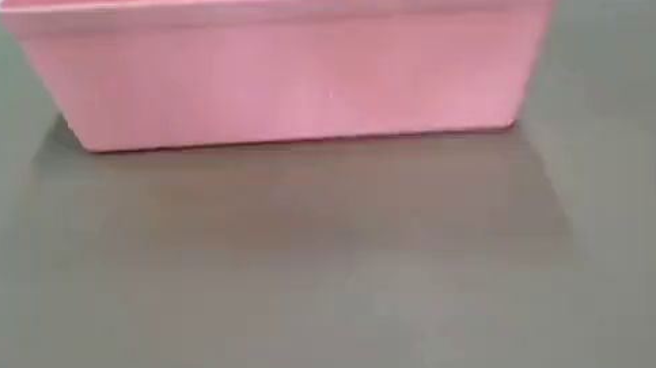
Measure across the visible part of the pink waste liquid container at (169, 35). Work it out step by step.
Actual size ≈ 30.0 cm
Opposite edges: (16, 37), (542, 37)
Apparent size = 542 − 16 = 526 px
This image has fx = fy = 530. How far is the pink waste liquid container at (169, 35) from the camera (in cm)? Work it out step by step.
Depth = focal length × actual size / apparent size = 530 × 30.0 / 526 = 30.2 cm
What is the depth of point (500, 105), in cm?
34.1
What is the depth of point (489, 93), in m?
0.333
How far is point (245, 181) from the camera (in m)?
0.334
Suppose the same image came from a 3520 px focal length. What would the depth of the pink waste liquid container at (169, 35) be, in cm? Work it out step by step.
Depth = focal length × actual size / apparent size = 3520 × 30.0 / 526 = 200.8 cm
